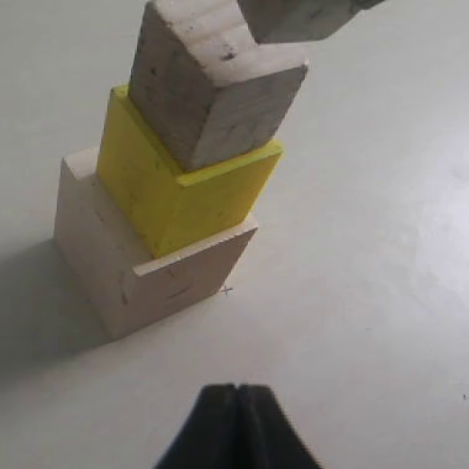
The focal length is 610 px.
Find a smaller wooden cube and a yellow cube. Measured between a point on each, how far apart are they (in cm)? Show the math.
Smaller wooden cube: pixel (135, 289), depth ≈ 30.8 cm
Yellow cube: pixel (173, 206), depth ≈ 26.8 cm
Difference across the image ≈ 4.5 cm
Depth difference = 30.8 − 26.8 = 4.0 cm
Total distance = √(difference across the image² + depth difference²) = √(4.5² + 4.0²) = 6.0 cm
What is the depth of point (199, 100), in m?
0.230
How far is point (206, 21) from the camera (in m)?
0.236
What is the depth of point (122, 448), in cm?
33.4
